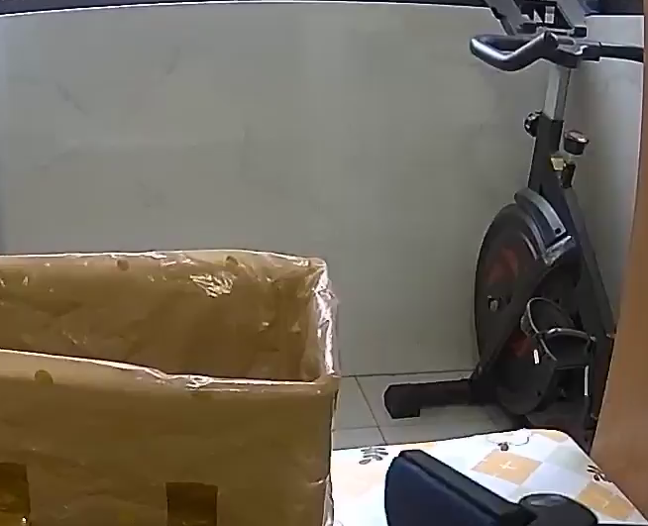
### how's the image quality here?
it's a bit soft and low on fine detail, but the main things are still easy to make out.

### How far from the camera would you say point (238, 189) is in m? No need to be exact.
1.8 m

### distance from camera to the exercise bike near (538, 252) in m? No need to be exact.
1.5 m

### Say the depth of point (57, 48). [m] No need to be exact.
1.7 m

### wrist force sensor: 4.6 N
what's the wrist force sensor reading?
4.6 N

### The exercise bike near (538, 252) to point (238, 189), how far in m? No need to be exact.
0.8 m

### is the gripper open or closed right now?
can't tell from this view

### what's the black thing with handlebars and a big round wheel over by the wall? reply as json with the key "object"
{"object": "exercise bike"}

